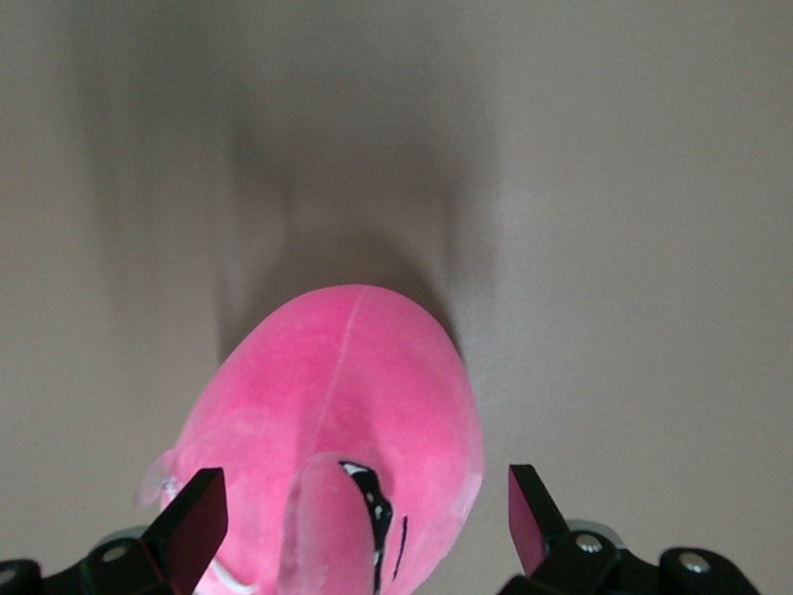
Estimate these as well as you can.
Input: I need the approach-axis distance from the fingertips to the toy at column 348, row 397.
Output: About 3 cm
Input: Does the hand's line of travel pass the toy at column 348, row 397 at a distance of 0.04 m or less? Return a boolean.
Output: True
